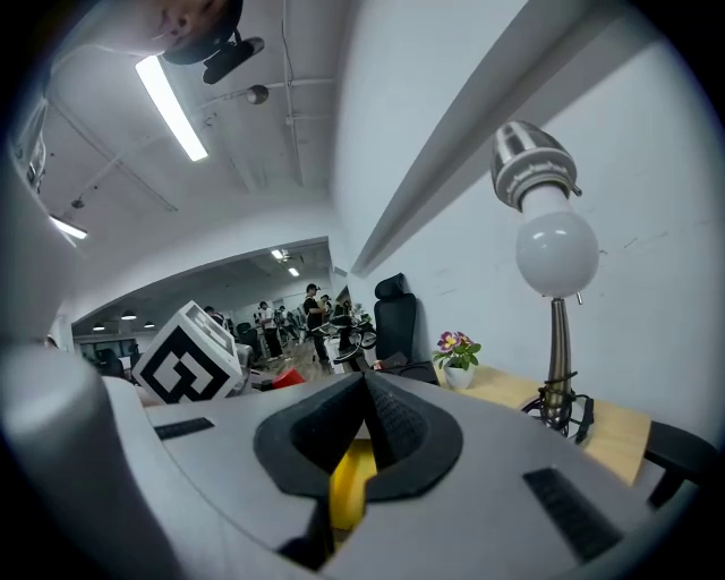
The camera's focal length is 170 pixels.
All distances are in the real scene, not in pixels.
Prompt: Can you measure point (434, 148) to point (454, 261)?
Response: 0.48m.

Prompt: Which is nearest the camera out of point (327, 147) and point (364, 347)?
Response: Point (364, 347).

Prompt: Which is the more faraway one, point (301, 253) or point (390, 295)?
Response: Point (301, 253).

Prompt: What's the straight distance from point (364, 347) over to point (391, 346)?
Response: 0.32m.

Prompt: From the camera, how far is point (391, 346)?
Response: 1.26m.

Prompt: closest to cam between point (434, 148) and point (454, 261)?
Response: Point (434, 148).

Prompt: Let me check the distance from point (327, 147) to point (390, 295).
Response: 2.25m.

